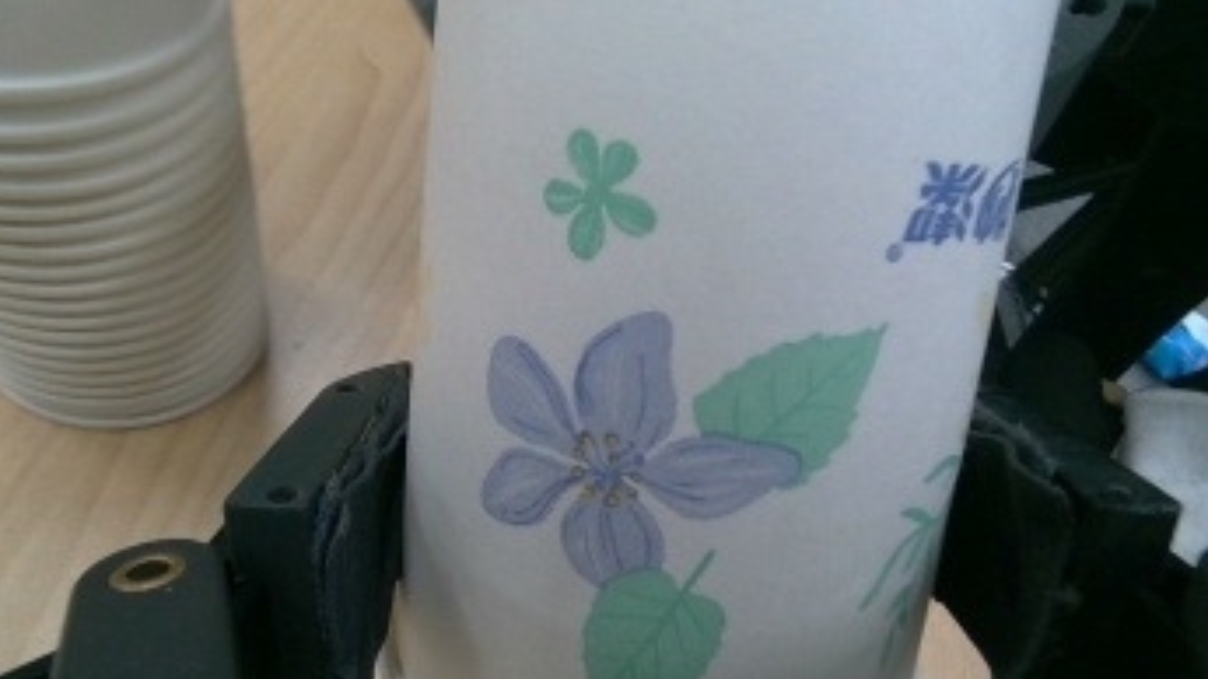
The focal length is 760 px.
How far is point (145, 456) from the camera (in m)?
0.20
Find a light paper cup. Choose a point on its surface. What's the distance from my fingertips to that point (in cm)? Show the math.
Where the fingertips would meet: pixel (645, 419), depth ≈ 11.2 cm
Light paper cup: pixel (723, 155), depth ≈ 5.7 cm
Forward = object depth - fingertip depth = 5.7 - 11.2 = -5.5 cm
Right of the fingertips ≈ 0.1 cm
Down from the fingertips ≈ -2.1 cm
Total distance = √(forward² + right² + down²) = √((-5.5)² + 0.1² + (-2.1)²) = 5.9 cm
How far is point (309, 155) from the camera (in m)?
0.26
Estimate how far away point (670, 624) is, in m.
0.07
